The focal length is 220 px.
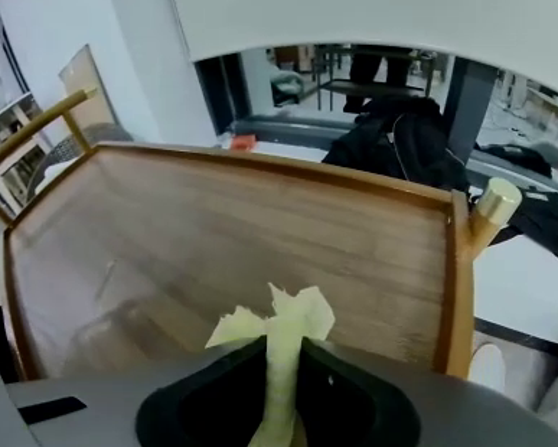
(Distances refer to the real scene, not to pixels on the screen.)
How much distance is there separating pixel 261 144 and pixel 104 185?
67.3 centimetres

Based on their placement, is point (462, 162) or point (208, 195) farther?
point (462, 162)

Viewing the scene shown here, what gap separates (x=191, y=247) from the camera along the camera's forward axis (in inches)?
6.75

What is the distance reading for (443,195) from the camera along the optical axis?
0.155 metres

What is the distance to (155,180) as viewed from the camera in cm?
25.2

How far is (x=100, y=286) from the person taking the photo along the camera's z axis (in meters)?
0.164

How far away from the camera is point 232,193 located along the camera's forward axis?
20.5 cm

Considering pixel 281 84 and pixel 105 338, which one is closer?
pixel 105 338

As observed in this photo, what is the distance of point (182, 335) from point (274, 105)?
1.478 meters

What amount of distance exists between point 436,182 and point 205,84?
0.895m

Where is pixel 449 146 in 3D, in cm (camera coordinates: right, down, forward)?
(45.2, -21.1, 47.9)

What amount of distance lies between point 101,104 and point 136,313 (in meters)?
1.147

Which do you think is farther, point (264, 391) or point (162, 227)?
point (162, 227)

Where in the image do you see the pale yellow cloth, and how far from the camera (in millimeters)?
(281, 326), 105 millimeters

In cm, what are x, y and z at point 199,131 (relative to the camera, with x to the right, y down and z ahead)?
(-33.7, -39.2, 86.7)

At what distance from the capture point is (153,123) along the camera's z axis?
0.694 metres

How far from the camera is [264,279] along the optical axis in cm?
14.2

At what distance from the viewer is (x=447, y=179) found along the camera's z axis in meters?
0.488
